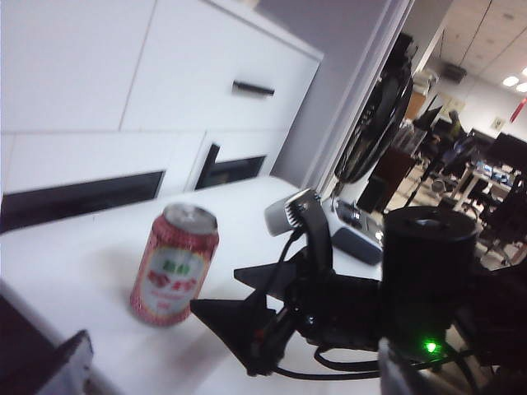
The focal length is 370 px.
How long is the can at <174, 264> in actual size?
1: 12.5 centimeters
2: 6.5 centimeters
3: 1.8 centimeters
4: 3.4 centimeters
1
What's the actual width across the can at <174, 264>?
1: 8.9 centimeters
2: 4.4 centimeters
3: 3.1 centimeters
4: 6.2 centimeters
4
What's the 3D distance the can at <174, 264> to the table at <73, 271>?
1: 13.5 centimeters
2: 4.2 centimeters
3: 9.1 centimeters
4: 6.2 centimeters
1
